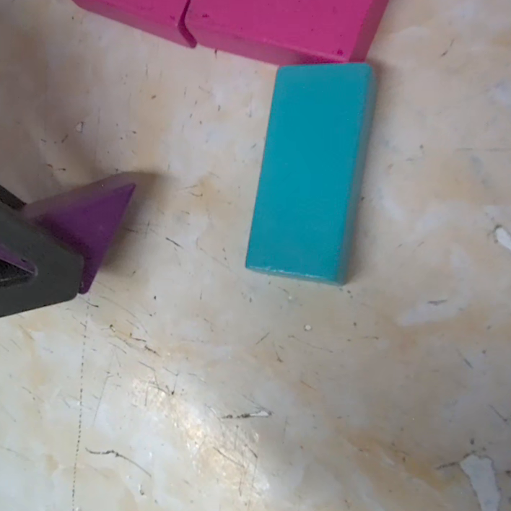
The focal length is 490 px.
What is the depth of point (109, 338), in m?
0.192
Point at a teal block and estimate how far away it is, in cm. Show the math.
Pixel: (324, 97)
Opposite edges: (264, 160), (361, 175)
Size in the image = sqrt((361 - 264)**2 + (175 - 160)**2) = 98 px
Real size ~ 3.0 cm
Depth = focal length * real size / size in the image = 490 * 3.0 / 98 = 15.0 cm
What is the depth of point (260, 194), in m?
0.155
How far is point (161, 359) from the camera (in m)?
0.183
